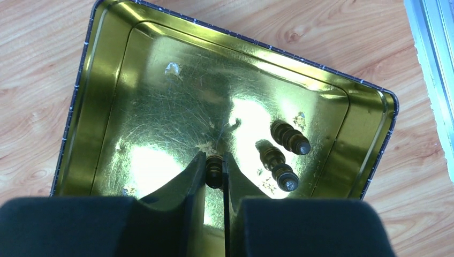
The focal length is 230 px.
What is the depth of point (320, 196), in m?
0.177
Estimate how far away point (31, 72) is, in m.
0.168
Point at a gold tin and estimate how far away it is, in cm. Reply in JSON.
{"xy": [186, 88], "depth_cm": 17.0}
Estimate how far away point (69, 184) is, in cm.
14.1
